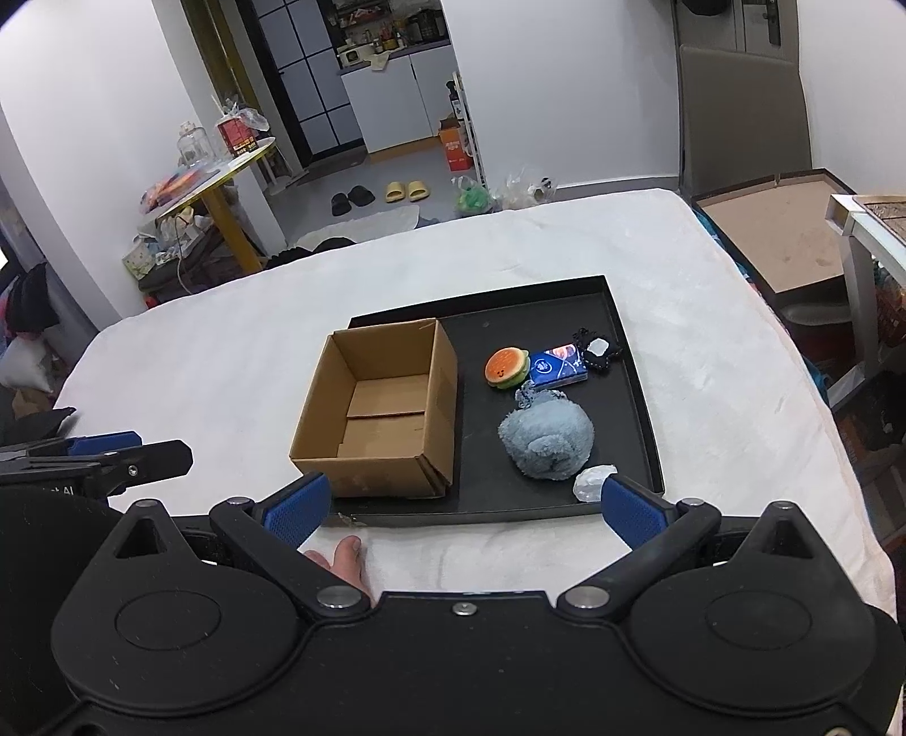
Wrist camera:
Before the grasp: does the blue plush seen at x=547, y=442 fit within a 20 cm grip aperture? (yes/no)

Yes

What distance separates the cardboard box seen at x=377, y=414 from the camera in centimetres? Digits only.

54.1

